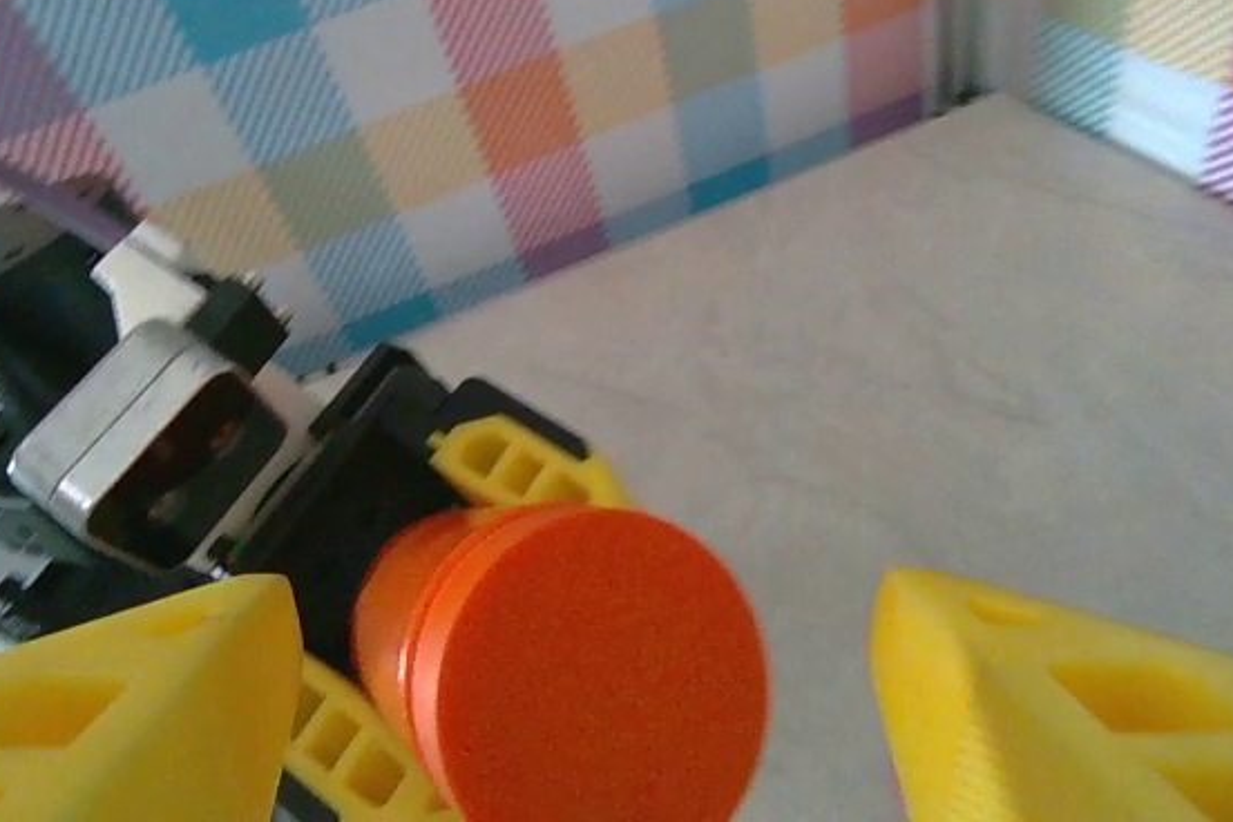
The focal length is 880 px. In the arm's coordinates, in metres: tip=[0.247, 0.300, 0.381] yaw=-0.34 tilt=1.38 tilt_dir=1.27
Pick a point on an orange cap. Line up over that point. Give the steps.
Orange cap: at (588, 682)
Going straight down, the gripper lands at: (634, 767)
Error right in the image: about -0.004 m
Error up in the image: about 0.009 m
Image right, in the arm's axes = (cos(yaw), sin(yaw)) = (cos(-0.34), sin(-0.34)) = (0.943, -0.333)
Image up, in the arm's axes = (-sin(yaw), cos(yaw)) = (0.333, 0.943)
Move = error right * image right + error up * image up = -0.004 * (0.943, -0.333) + 0.009 * (0.333, 0.943) = (-0.001, 0.010) m
Goal = tip + move = (0.247, 0.300) + (-0.001, 0.010) = (0.246, 0.310) m
Distance to move = sqrt((-0.001)^2 + 0.010^2) = 0.010 m
Lined up to begin with (within 0.02 m)? 0.010 < 0.02, so yes
